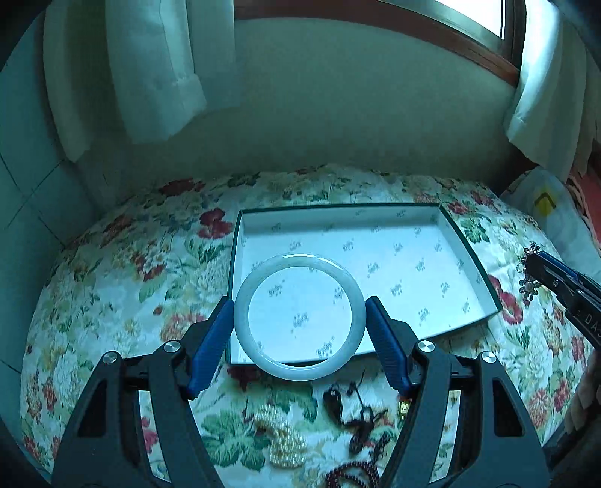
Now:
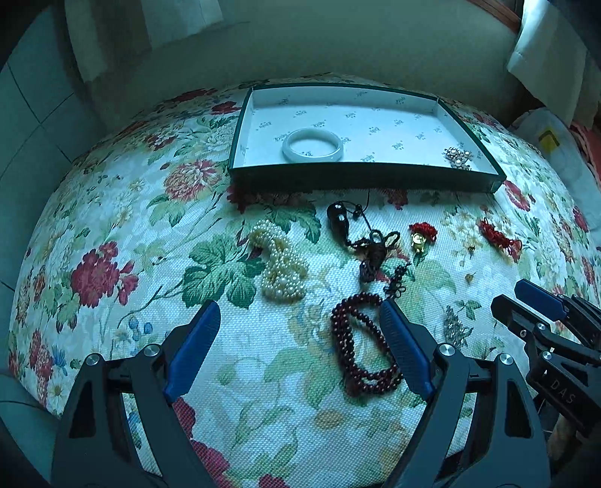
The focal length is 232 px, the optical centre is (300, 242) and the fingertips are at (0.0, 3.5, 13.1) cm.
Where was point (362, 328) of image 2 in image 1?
[350, 481]
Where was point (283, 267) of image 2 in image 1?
[286, 450]
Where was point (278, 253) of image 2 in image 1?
[282, 439]
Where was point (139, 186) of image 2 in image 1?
[135, 331]
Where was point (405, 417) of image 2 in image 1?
out of view
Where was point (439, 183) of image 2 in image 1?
[434, 337]
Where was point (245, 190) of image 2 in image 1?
[244, 369]
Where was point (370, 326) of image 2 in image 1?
[356, 481]
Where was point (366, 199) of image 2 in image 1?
[361, 373]
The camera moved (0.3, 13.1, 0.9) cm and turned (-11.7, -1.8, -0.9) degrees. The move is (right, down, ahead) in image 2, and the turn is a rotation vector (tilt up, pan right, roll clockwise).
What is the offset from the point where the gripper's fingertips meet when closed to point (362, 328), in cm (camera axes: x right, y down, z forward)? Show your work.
In image 1: (350, 481)
Lens distortion: too large to triangulate
Depth by eye ≈ 15.3 cm
Right of the camera ≈ 4.5 cm
Down from the camera ≈ 6.1 cm
From the fingertips = (right, down, depth) - fingertips = (4.5, 6.1, 15.3) - (0.0, 3.5, 13.1) = (4.5, 2.6, 2.2) cm
Is that point where the fingertips would close? no
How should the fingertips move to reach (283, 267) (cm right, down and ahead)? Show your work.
In image 1: (286, 450)
Lens distortion: too large to triangulate
Depth by eye ≈ 16.3 cm
Right of the camera = (x - centre x) × depth / focal length = (283 - 300) × 16.3 / 232 = -1.2 cm
Down from the camera = (y - centre y) × depth / focal length = (267 - 242) × 16.3 / 232 = 1.8 cm
From the fingertips = (right, down, depth) - fingertips = (-1.2, 1.8, 16.3) - (0.0, 3.5, 13.1) = (-1.2, -1.7, 3.2) cm
Is that point where the fingertips would close? no
